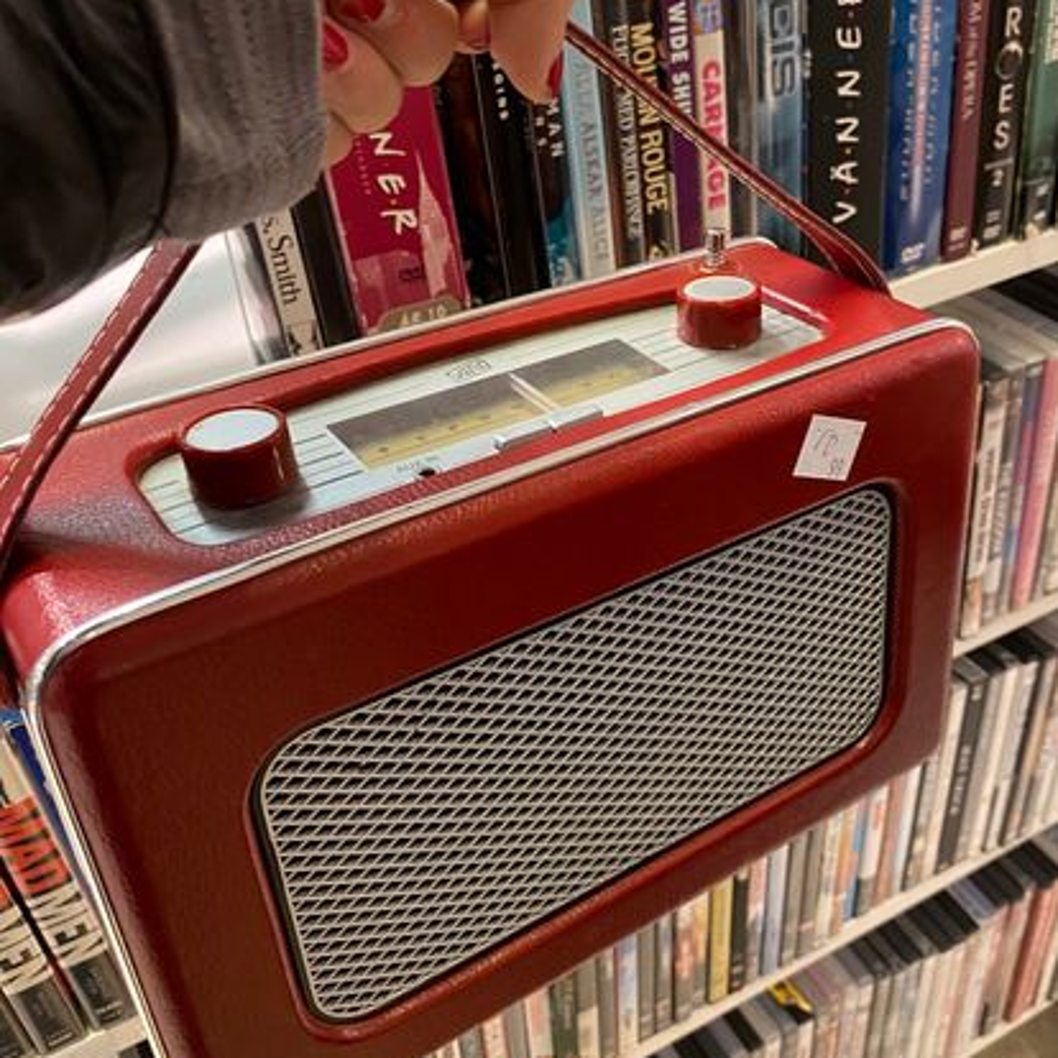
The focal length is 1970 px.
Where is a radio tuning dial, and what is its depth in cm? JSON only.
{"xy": [238, 456], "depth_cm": 55.5}
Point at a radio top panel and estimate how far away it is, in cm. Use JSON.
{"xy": [435, 420], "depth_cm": 60.9}
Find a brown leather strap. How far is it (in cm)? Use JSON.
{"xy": [739, 169], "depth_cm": 63.5}
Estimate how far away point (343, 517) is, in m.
0.550
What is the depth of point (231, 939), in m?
0.559
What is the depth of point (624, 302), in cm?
66.1
